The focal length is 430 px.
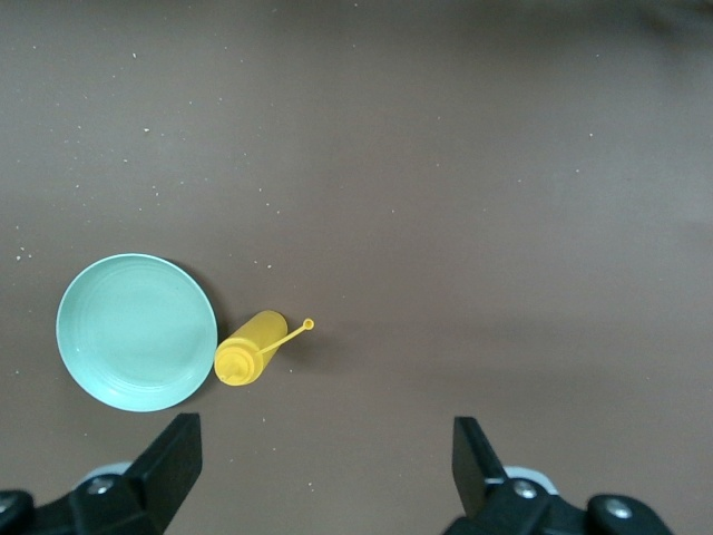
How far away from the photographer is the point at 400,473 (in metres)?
0.569

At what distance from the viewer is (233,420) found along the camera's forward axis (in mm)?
562

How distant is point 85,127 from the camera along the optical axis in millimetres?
525

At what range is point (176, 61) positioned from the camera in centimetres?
51.7

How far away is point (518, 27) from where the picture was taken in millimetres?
513

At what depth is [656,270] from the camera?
1.778ft

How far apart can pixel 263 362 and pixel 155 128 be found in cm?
32.2

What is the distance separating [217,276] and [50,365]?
251 millimetres

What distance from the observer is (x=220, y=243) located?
1.767ft

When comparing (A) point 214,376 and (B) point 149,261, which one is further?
(A) point 214,376

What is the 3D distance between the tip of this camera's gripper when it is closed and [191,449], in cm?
5.0

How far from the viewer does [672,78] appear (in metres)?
0.519

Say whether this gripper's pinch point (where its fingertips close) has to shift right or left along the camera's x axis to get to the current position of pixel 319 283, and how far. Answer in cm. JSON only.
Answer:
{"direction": "left", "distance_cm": 4.0}

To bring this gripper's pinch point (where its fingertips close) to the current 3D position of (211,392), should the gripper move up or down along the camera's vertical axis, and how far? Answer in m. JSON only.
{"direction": "down", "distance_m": 0.101}

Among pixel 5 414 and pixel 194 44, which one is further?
pixel 5 414

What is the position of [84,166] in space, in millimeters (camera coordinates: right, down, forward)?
(-341, -128, 529)

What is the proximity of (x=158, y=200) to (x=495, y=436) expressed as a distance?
0.526m

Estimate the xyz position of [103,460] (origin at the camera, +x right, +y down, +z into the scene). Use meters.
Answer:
(-0.342, 0.255, 0.569)

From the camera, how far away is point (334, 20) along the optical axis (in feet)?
1.682

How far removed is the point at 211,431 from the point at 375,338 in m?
0.251

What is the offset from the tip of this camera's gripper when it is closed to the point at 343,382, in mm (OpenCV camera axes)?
(-10, 86, 392)

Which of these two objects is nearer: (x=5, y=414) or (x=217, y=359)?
(x=217, y=359)

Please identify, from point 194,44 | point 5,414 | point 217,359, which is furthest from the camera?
point 5,414

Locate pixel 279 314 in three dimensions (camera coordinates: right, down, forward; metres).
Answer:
(-0.101, 0.057, 0.541)

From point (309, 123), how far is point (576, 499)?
0.602 metres

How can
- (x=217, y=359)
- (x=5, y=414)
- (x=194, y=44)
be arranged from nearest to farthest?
(x=217, y=359), (x=194, y=44), (x=5, y=414)

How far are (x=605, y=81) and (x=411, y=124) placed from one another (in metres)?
0.241
